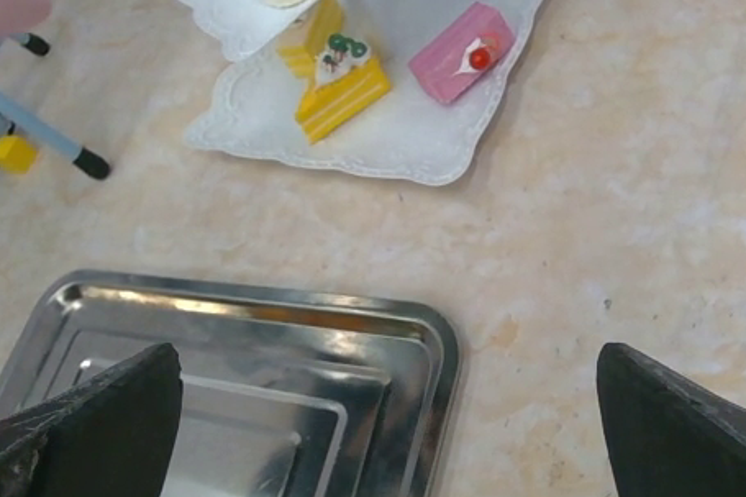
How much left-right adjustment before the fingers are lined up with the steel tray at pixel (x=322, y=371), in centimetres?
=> Left by 4.6 centimetres.
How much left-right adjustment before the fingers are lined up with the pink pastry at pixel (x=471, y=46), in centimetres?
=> Right by 4.7 centimetres.
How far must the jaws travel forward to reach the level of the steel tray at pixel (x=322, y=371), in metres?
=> 0.143 metres.
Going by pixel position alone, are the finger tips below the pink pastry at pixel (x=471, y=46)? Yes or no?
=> Yes.
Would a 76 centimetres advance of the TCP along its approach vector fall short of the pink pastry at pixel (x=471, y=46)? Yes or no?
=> No.
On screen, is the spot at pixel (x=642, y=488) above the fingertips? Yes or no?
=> No.
